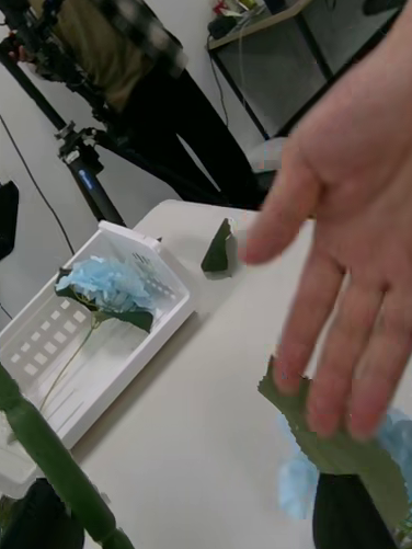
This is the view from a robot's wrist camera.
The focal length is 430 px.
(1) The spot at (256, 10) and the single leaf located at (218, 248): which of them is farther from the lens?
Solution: The farther one is the spot at (256, 10).
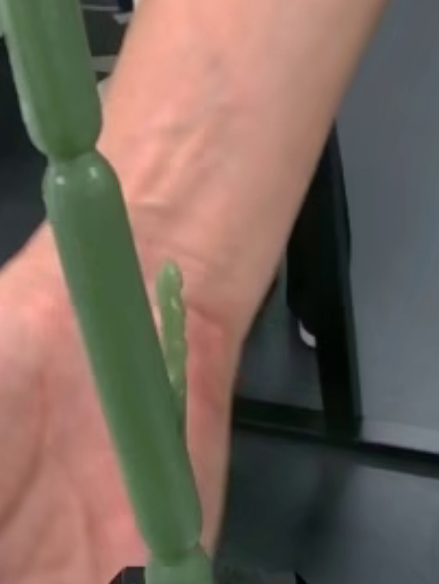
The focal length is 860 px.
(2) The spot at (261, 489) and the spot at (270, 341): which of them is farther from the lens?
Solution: The farther one is the spot at (270, 341).
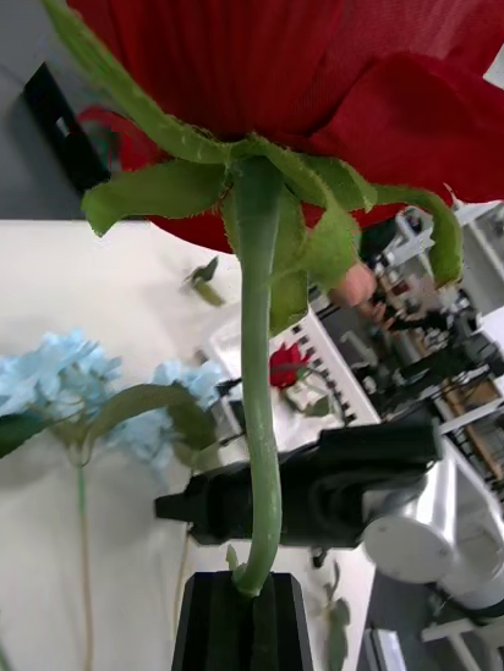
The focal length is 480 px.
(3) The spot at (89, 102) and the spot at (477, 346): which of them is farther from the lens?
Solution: The farther one is the spot at (89, 102).
